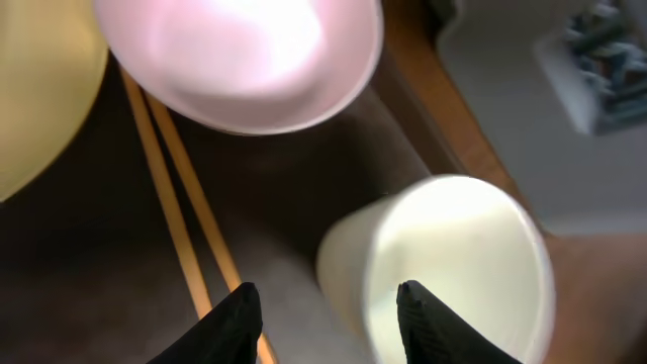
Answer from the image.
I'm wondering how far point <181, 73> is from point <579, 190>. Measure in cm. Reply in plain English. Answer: Measured point to point, point <579, 190> and point <181, 73> are 23.6 centimeters apart.
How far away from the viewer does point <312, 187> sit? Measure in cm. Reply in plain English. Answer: The estimated depth of point <312, 187> from the camera is 18.3 centimeters.
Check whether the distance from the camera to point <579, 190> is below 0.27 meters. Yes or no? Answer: Yes.
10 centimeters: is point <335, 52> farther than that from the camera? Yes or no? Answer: Yes.
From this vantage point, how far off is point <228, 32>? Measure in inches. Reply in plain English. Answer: The distance between the lens and point <228, 32> is 6.9 inches.
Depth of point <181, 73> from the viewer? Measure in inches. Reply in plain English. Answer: Point <181, 73> appears at a camera distance of 6.3 inches.
